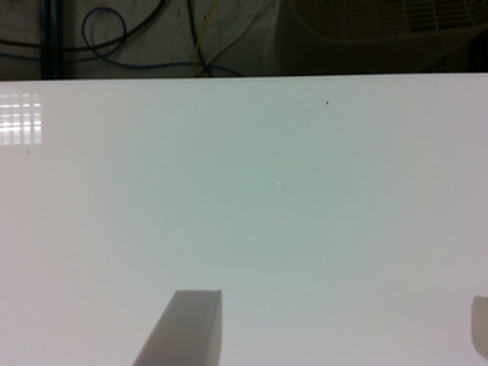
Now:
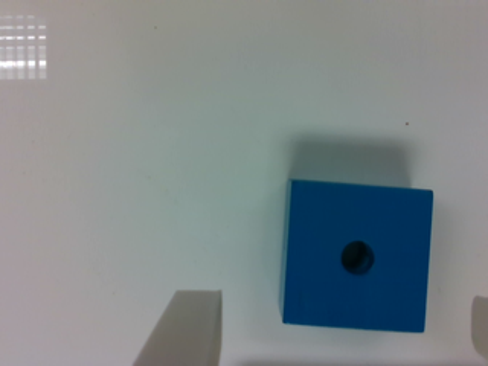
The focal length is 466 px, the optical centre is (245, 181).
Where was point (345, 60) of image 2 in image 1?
[271, 343]
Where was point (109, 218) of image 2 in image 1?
out of view
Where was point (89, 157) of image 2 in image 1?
out of view
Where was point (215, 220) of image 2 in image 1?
out of view
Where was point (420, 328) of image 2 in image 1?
out of view
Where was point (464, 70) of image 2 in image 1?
[371, 351]
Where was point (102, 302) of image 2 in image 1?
out of view
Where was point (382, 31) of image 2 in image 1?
[301, 319]
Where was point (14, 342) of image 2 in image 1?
out of view
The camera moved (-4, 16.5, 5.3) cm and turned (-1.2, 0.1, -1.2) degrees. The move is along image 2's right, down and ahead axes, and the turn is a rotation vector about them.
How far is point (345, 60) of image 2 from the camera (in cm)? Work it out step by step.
In image 1: (271, 343)
Lens distortion: small
Without the rotation = (271, 343) rotated by (1.2, -0.1, 1.2) degrees = (267, 333)
Disparity in y = 333 - 60 = 273 px
Pixels from centre = 333 - 181 = 152 px
Depth = (focal length * move down - pixels from centre * move ahead) / disparity = (466 * 16.5 - 152 * 5.3) / 273 = (7689 - 805.6) / 273 = 6883.4 / 273 = 25.2 cm
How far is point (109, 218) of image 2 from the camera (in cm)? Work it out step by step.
In image 1: out of view, so can't triangulate
Depth ≈ 25.7 cm
